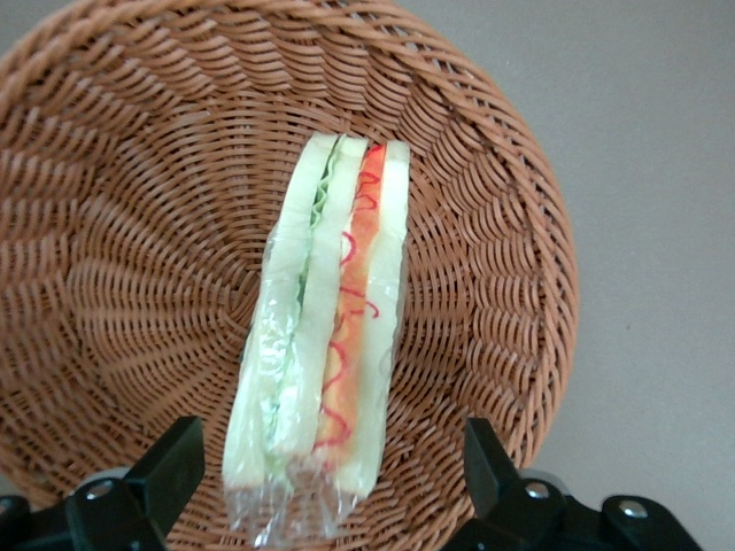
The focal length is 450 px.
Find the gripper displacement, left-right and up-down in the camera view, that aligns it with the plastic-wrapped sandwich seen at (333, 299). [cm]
0.0 centimeters left, 4.8 centimeters up.
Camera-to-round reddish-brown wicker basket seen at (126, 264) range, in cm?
23.5 centimeters.
